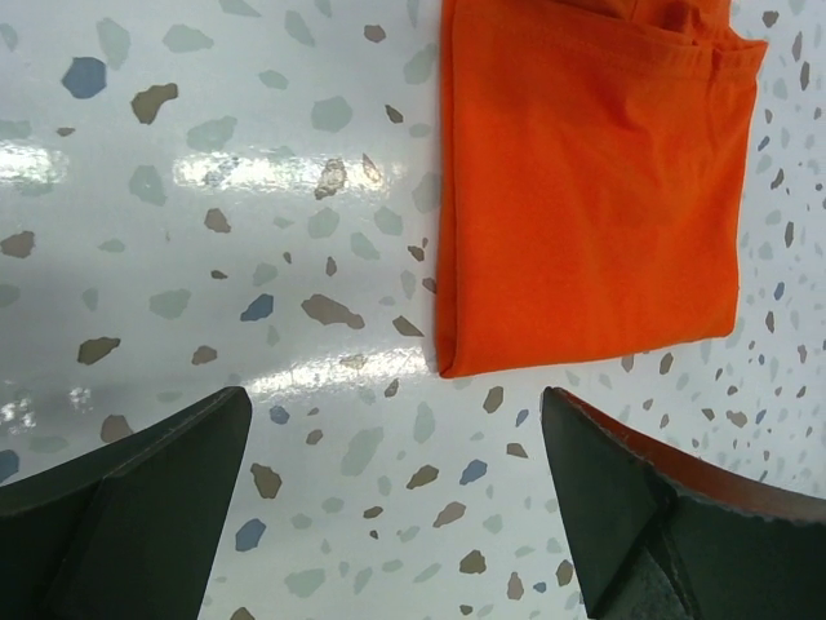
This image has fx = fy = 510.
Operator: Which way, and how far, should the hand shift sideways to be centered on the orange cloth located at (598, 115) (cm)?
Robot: Right by 10.3 centimetres.
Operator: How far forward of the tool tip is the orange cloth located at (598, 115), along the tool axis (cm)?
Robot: About 17.4 centimetres.
